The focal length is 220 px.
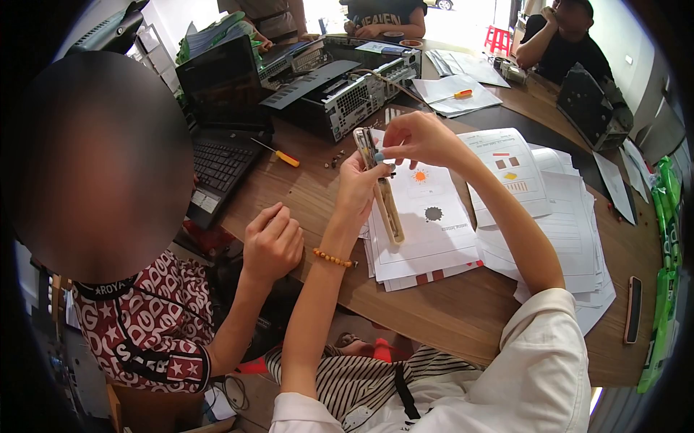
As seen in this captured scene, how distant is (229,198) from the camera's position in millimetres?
403

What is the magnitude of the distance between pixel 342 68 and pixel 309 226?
1.254ft

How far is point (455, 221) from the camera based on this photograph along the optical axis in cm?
31.5

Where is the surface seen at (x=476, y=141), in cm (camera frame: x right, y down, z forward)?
(23.0, -15.1, 36.6)

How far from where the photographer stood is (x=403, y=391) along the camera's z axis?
35.9 centimetres

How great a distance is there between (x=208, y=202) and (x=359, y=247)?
0.327 metres

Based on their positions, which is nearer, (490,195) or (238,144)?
(490,195)

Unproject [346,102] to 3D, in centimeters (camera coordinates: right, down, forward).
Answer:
(-1.8, -21.9, 37.8)

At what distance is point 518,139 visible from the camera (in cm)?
32.4

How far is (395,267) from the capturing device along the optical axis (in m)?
0.294

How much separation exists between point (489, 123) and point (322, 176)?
401 mm

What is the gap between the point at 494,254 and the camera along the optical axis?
278mm

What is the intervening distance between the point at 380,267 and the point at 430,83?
49.4cm

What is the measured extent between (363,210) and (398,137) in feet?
0.368

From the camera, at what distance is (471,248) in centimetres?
28.5

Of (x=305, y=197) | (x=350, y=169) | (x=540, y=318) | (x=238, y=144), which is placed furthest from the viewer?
(x=238, y=144)

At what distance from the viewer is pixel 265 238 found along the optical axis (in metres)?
0.272

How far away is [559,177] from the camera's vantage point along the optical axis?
0.273m

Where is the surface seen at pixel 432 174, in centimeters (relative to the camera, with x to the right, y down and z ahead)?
(12.8, -7.6, 35.6)

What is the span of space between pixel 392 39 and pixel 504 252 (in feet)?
2.820

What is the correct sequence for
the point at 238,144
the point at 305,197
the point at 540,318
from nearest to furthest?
1. the point at 540,318
2. the point at 305,197
3. the point at 238,144

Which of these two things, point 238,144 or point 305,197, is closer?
point 305,197

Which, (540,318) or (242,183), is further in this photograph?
(242,183)
